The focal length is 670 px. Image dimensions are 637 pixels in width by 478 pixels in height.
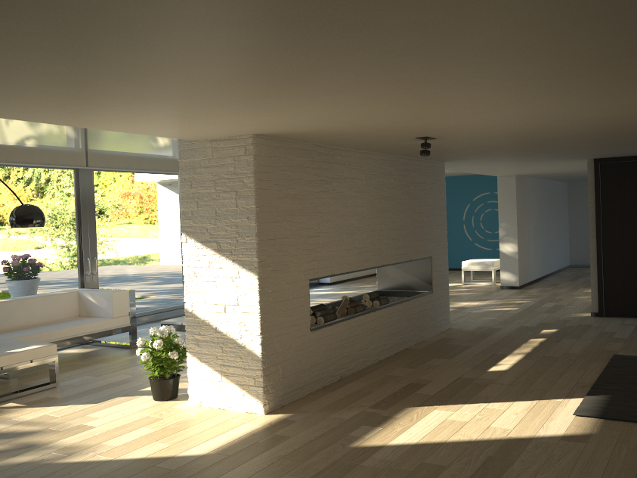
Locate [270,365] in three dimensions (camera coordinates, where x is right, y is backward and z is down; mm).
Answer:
(-340, -4749, 893)

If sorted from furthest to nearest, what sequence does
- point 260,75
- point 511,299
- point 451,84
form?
point 511,299 → point 451,84 → point 260,75

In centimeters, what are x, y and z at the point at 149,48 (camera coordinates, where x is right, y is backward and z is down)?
(-57, -227, -64)

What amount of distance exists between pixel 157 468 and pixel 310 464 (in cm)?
85

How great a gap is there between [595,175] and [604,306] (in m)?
1.62

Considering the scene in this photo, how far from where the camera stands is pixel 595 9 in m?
1.98

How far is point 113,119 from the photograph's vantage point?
3796 millimetres

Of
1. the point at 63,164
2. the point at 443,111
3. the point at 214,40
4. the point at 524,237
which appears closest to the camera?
the point at 214,40

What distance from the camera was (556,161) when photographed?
8384 millimetres

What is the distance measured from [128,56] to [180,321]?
517cm

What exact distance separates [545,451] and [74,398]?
3595mm

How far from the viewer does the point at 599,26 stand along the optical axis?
2.18m

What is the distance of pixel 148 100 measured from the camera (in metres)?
3.25

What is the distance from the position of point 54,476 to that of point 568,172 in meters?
9.69

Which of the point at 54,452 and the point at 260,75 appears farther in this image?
the point at 54,452

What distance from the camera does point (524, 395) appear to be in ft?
16.1

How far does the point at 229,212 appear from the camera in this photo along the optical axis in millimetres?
4767

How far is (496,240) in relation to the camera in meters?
15.0

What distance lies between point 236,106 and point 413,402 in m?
2.56

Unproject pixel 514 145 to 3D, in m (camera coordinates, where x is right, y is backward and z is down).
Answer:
(1.81, -6.12, -0.86)

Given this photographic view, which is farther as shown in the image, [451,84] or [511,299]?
[511,299]

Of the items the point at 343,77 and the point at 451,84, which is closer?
the point at 343,77

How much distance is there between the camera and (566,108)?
3.95 metres
